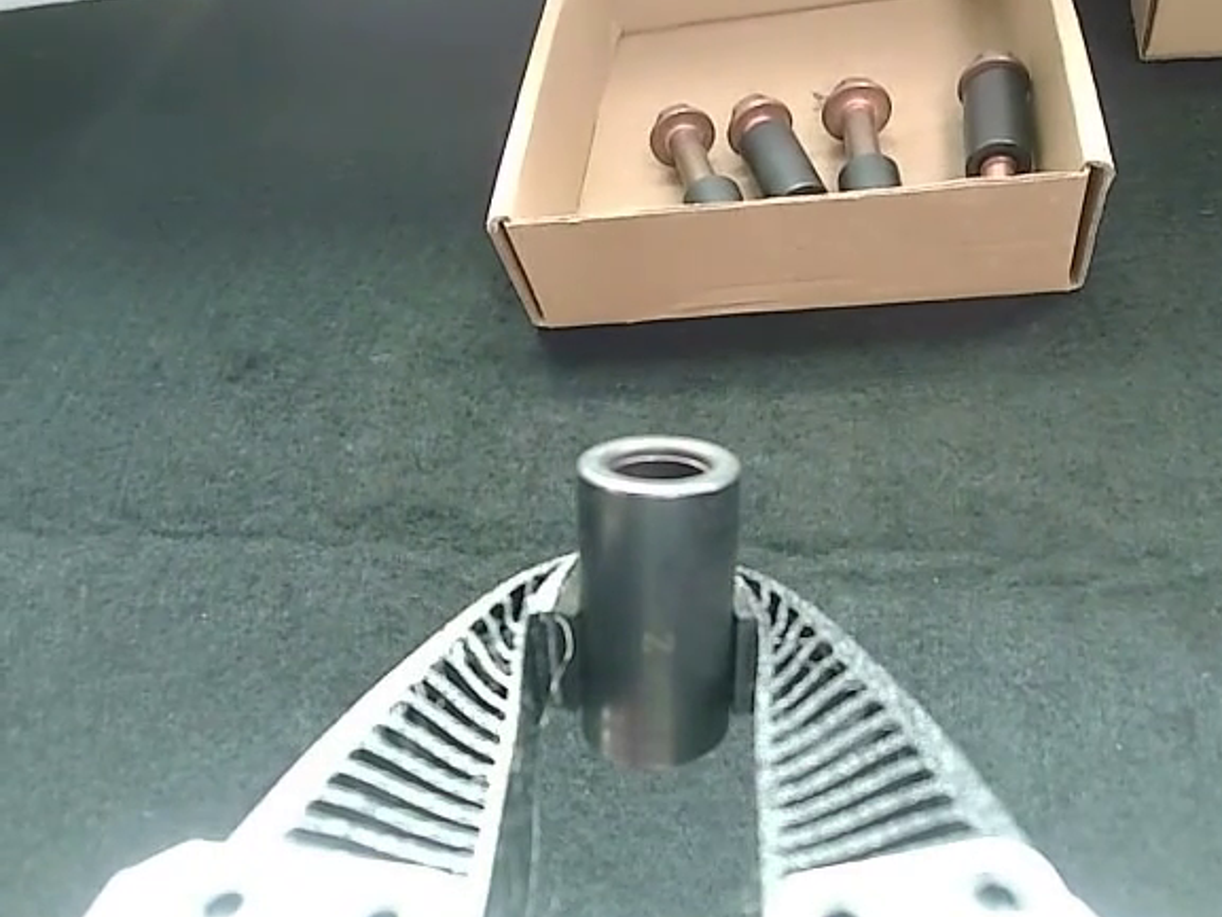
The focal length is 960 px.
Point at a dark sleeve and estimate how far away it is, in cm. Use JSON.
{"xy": [657, 581], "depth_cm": 11.3}
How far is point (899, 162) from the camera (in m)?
0.29
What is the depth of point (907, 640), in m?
0.21
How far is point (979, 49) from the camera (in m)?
0.31
